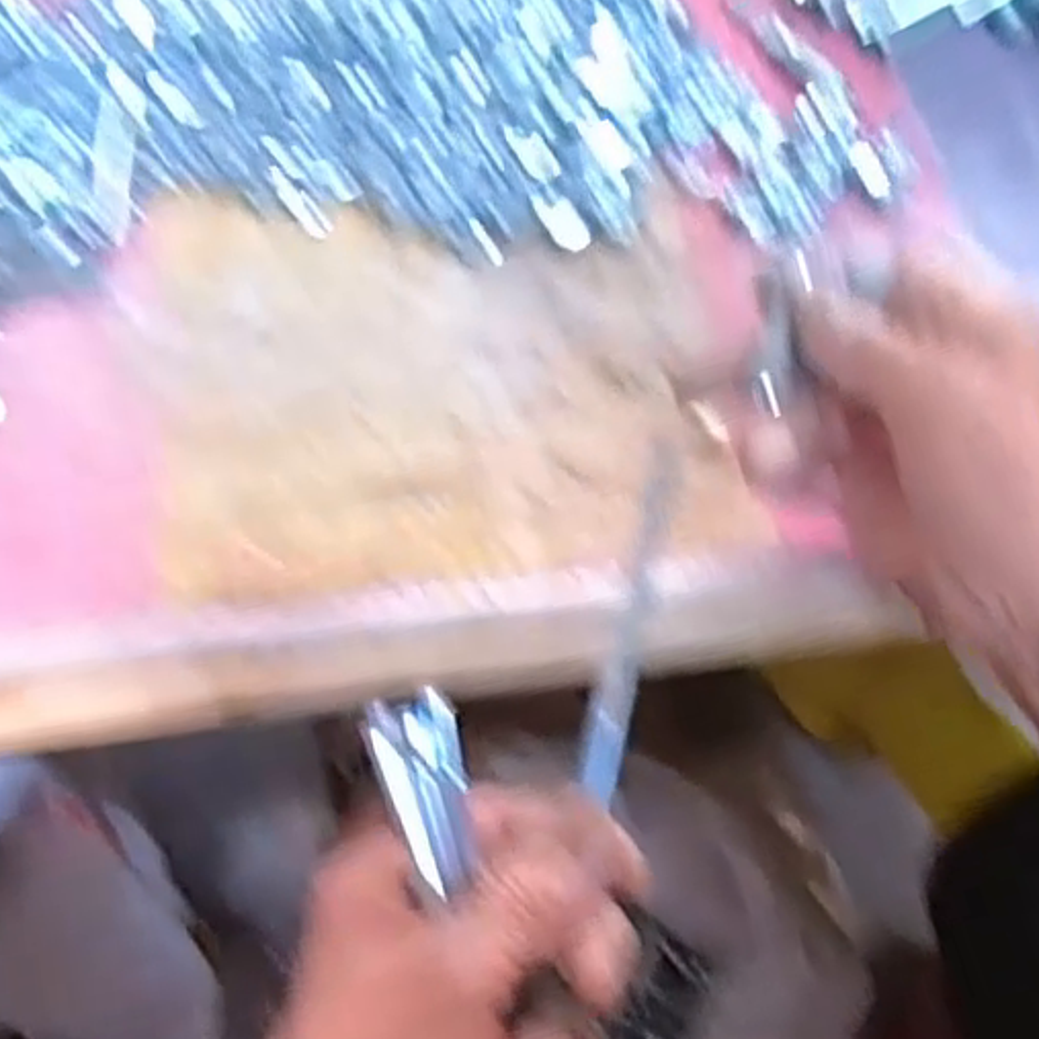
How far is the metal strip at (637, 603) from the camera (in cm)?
34.1
